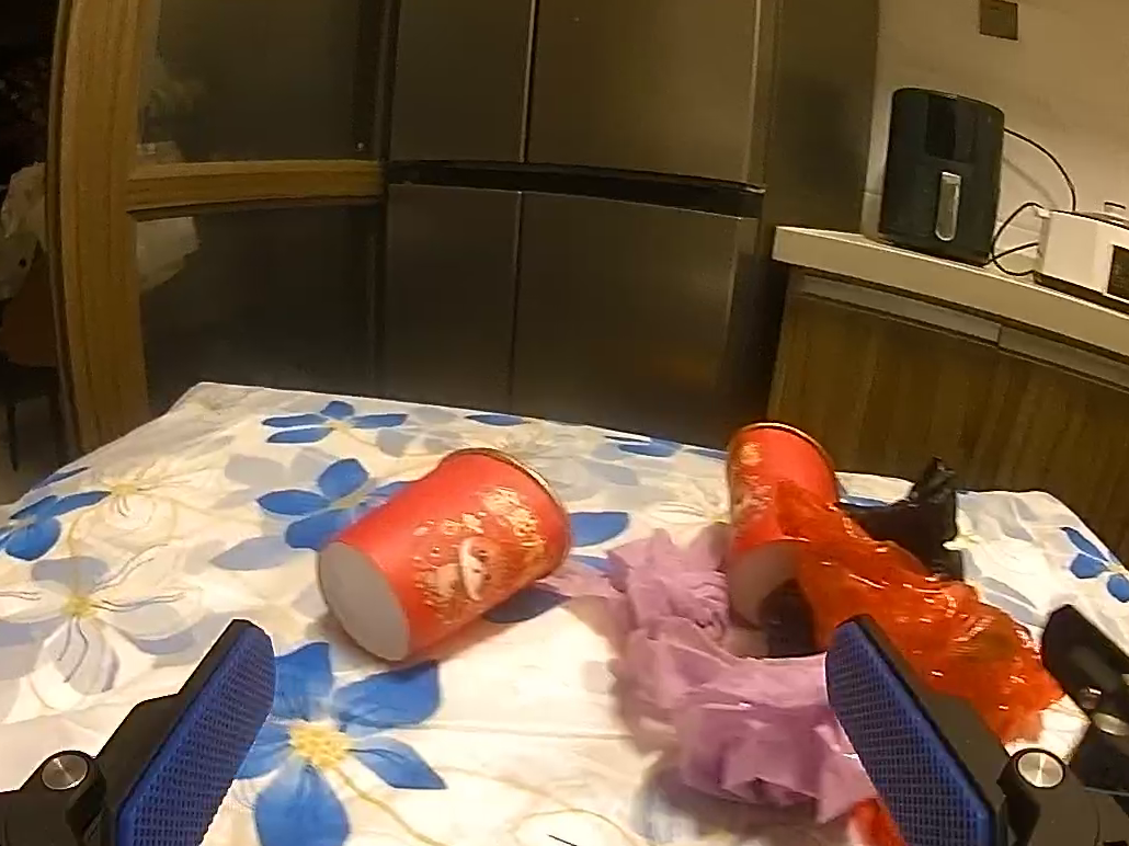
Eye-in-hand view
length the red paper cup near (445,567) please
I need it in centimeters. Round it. 10cm
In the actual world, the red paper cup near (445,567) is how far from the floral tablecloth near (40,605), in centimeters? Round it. 19cm
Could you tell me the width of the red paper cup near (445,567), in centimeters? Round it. 6cm
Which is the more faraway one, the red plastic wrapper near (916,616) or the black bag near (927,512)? The black bag
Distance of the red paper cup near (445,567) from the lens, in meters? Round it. 0.24m
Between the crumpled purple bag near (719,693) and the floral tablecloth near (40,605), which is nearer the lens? The crumpled purple bag
